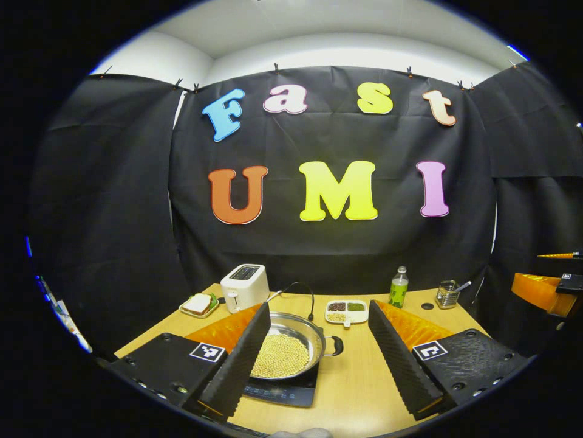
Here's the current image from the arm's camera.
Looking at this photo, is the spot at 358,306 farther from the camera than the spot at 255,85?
Nope
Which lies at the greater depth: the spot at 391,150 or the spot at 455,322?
spot at 391,150
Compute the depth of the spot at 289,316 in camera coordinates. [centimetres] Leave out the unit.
48.8
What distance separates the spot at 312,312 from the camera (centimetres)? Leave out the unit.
64.3
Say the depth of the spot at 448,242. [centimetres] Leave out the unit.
68.4
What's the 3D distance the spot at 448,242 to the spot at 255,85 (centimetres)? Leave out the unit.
134.8
